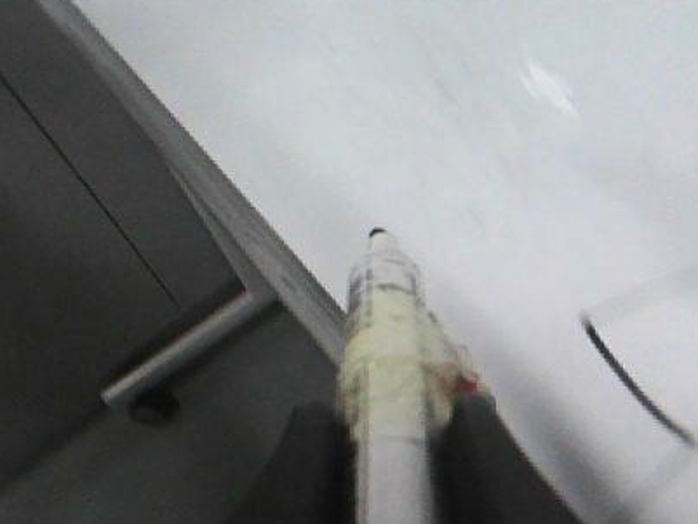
depth at the surface at (214, 472): 1.42 m
depth at the surface at (324, 98): 0.37 m
more remote of the surface at (183, 268) and the surface at (279, 202): The surface at (183, 268)
closer one (the surface at (180, 456), the surface at (255, 115)): The surface at (255, 115)
